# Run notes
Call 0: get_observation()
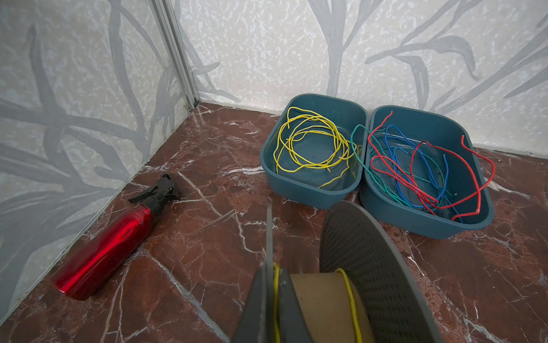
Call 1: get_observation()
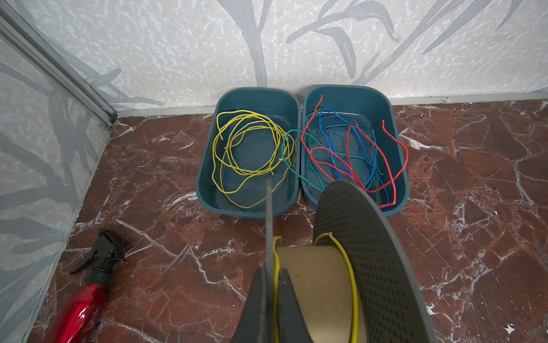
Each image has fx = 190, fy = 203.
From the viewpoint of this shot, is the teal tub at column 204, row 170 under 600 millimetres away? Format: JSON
{"estimate": true}
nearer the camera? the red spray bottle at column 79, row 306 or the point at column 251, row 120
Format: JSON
{"estimate": "red spray bottle at column 79, row 306"}
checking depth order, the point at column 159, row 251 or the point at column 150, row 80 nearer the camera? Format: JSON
{"estimate": "point at column 159, row 251"}
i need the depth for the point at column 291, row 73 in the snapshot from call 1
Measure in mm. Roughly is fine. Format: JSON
{"estimate_mm": 419}
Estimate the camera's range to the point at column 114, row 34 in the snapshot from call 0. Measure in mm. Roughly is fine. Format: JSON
{"estimate_mm": 361}
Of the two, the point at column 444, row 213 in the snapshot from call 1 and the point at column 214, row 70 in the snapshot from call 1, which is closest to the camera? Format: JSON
{"estimate": "point at column 444, row 213 in the snapshot from call 1"}
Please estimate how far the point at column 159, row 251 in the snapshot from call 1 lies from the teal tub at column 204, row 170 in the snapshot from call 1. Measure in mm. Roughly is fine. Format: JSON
{"estimate_mm": 154}
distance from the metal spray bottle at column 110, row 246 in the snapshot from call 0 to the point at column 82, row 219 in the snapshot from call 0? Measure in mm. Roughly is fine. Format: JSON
{"estimate_mm": 181}
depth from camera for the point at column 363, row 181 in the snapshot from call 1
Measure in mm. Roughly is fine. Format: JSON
{"estimate_mm": 368}
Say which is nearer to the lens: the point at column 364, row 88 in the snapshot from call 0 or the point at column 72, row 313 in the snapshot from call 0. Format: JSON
{"estimate": "point at column 72, row 313 in the snapshot from call 0"}
